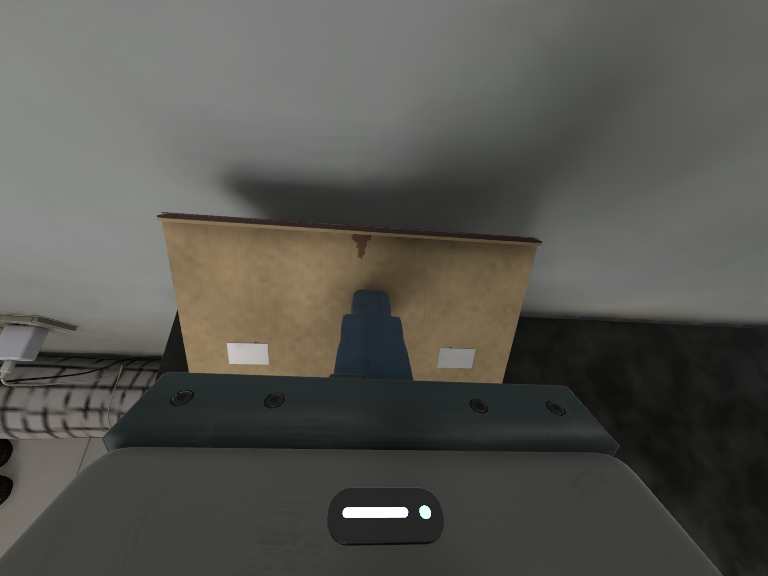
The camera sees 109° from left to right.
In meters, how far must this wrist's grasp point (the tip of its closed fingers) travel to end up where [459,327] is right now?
0.06

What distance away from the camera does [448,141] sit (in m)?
0.14

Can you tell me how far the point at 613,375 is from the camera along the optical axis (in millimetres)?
368

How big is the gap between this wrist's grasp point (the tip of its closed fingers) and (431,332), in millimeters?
44

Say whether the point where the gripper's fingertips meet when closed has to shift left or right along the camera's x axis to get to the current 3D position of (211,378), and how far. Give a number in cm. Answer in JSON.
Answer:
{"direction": "left", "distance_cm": 3.6}

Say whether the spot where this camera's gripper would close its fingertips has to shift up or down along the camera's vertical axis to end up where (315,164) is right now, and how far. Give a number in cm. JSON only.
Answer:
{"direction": "up", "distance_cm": 7.8}

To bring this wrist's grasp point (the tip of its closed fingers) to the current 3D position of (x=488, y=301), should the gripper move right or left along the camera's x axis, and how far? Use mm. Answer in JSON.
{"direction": "right", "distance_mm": 73}

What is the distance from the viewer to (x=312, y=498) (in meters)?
0.05

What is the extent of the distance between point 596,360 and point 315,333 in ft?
1.29

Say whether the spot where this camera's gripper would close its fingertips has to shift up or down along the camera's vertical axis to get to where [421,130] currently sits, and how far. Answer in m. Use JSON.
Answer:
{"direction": "up", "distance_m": 0.086}

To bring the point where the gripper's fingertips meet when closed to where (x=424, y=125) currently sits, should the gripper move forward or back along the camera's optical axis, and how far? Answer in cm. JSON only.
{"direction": "back", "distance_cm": 3.3}

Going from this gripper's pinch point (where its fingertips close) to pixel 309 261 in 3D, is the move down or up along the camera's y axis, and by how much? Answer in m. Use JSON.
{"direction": "up", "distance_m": 0.025}

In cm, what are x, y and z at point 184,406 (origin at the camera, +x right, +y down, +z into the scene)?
(-4.5, 2.7, 6.2)

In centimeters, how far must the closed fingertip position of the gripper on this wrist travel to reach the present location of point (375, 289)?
1.0

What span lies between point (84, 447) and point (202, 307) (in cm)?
121.3

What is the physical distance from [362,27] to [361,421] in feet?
0.41

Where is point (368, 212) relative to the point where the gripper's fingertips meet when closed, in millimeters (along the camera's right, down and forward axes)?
(-2, -62, 28)

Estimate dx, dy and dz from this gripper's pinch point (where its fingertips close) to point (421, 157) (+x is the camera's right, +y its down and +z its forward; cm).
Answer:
(2.8, -7.9, -1.6)

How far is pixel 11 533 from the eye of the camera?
30.92 inches

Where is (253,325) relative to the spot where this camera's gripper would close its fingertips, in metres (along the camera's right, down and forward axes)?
(-0.069, 0.012, 0.001)
